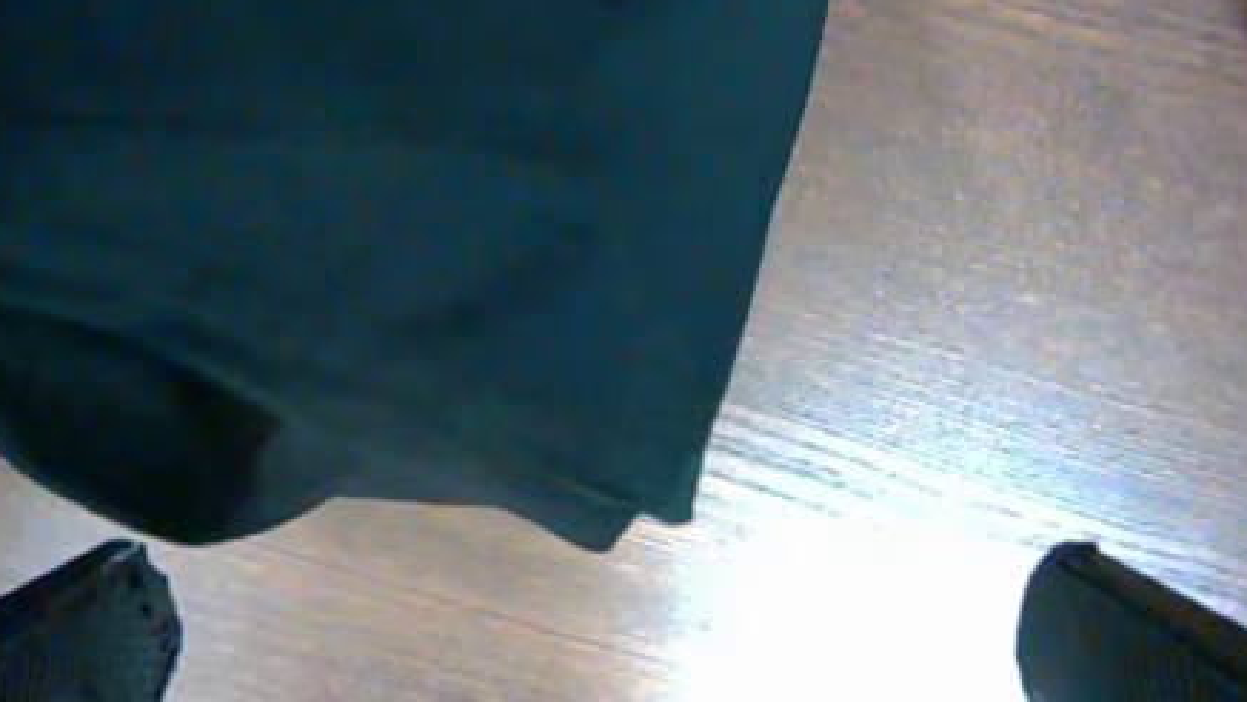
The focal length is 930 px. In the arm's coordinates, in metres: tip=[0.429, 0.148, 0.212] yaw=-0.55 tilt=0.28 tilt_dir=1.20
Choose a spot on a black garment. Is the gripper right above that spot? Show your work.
Black garment: at (252, 61)
Where the gripper would land: (626, 260)
Error right in the image ≈ -0.126 m
Error up in the image ≈ 0.064 m
Image right, in the arm's axes = (cos(yaw), sin(yaw)) = (cos(-0.55), sin(-0.55)) = (0.853, -0.523)
Image up, in the arm's axes = (-sin(yaw), cos(yaw)) = (0.523, 0.853)
Move = error right * image right + error up * image up = -0.126 * (0.853, -0.523) + 0.064 * (0.523, 0.853) = (-0.074, 0.120) m
New position = tip + move = (0.429, 0.148) + (-0.074, 0.120) = (0.355, 0.268) m
Distance to move = sqrt((-0.074)^2 + 0.120^2) = 0.141 m
Lined up (within 0.02 m)? 0.141 >= 0.02, so no
